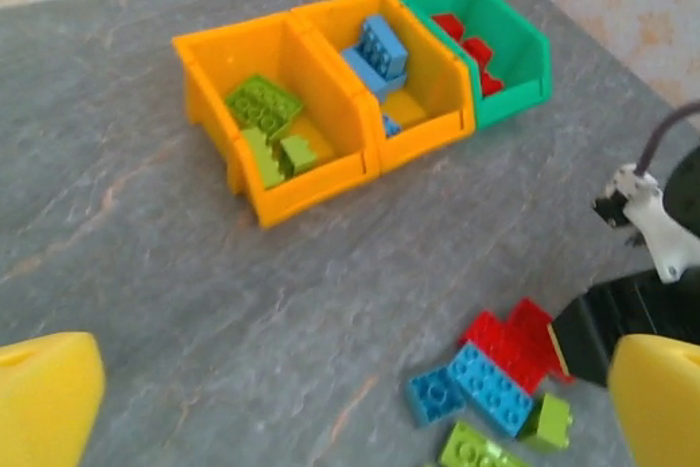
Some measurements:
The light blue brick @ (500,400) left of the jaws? Nope.
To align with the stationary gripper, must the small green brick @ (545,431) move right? Nope.
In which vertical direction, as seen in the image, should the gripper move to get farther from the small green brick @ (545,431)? Up.
